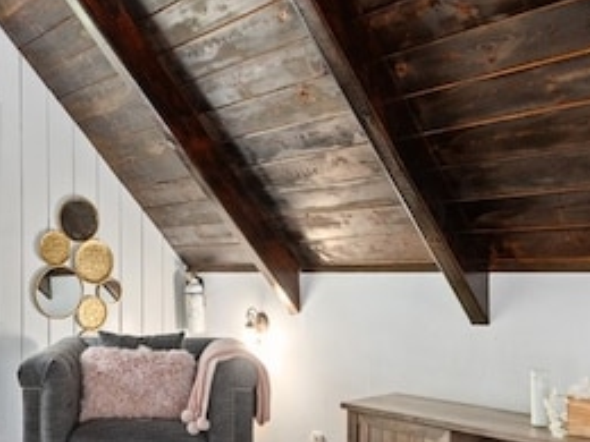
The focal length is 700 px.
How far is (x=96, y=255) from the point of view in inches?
151

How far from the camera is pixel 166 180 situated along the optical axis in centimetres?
379

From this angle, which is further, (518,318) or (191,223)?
(191,223)

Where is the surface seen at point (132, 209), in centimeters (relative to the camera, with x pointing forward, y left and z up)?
(409, 97, 7)

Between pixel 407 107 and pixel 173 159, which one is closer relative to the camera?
pixel 407 107

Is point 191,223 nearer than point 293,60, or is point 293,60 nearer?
point 293,60

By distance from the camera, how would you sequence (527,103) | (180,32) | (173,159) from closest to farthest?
1. (527,103)
2. (180,32)
3. (173,159)

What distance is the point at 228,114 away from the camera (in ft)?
10.2

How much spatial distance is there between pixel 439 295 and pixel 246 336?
1.24 meters

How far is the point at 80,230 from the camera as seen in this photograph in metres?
3.81

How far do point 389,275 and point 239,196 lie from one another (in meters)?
0.81

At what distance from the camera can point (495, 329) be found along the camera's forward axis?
3096mm

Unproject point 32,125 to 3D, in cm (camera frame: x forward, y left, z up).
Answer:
(367, 142, 52)

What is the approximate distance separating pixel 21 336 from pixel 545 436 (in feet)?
8.27

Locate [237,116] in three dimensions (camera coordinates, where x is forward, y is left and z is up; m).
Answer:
(3.09, 0.27, 0.45)

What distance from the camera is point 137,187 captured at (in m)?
3.99

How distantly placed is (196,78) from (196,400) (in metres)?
1.37

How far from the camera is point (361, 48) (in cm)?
251

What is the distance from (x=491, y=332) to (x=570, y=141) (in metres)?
0.95

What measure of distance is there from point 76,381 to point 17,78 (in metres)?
1.73

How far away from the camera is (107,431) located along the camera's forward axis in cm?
274

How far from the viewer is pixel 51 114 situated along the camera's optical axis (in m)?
3.75

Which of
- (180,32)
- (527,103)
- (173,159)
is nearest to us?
(527,103)
